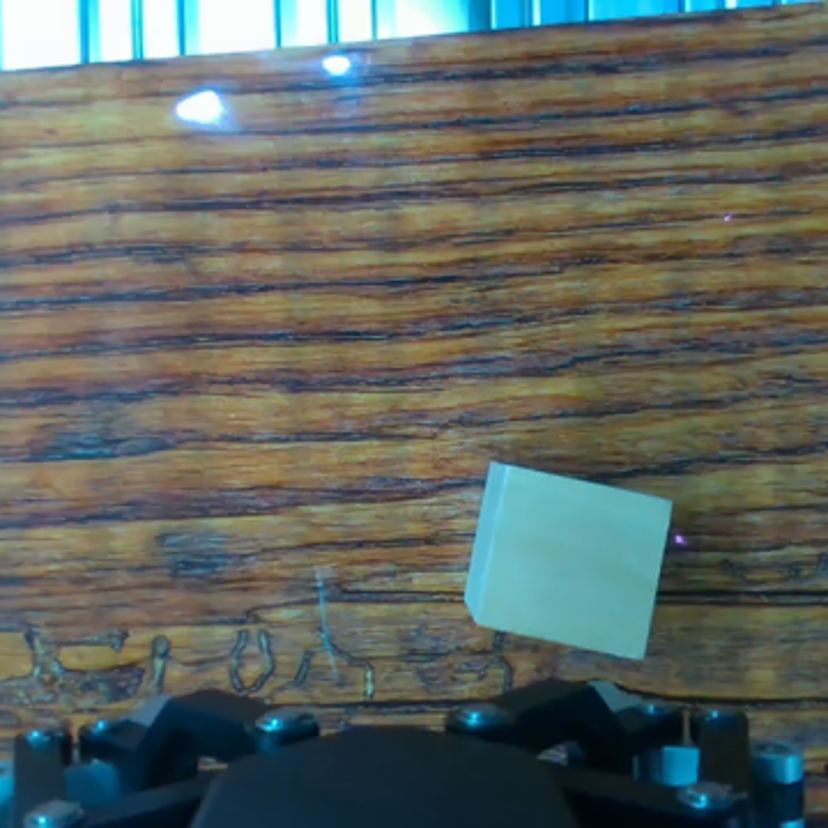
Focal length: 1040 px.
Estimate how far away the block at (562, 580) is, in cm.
36.6
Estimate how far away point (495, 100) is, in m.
0.427
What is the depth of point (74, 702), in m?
0.423
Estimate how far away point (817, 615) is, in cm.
42.8
